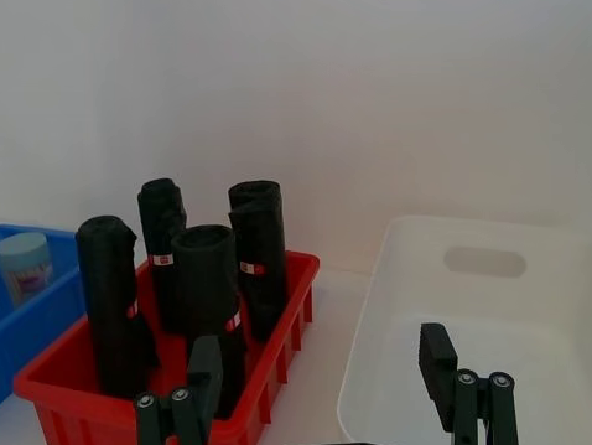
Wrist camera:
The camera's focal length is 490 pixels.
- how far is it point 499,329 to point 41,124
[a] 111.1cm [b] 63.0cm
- [b] 63.0cm
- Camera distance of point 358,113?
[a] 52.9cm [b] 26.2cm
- [a] 52.9cm
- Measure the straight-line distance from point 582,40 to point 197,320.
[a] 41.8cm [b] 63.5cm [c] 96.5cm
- [a] 41.8cm
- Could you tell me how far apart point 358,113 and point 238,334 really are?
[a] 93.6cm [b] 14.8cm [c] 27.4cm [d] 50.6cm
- [c] 27.4cm
